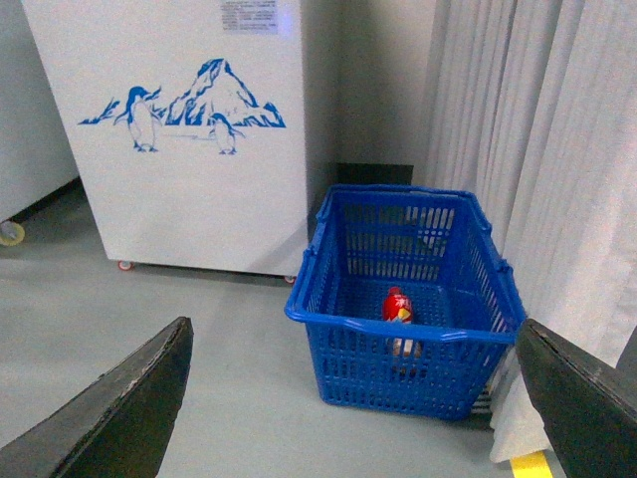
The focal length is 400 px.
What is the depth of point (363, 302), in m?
0.885
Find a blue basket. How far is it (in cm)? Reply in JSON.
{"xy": [368, 373], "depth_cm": 63.4}
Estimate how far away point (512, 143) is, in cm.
61.8
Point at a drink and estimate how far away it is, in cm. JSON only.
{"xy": [398, 308], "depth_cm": 80.9}
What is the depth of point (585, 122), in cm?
42.8
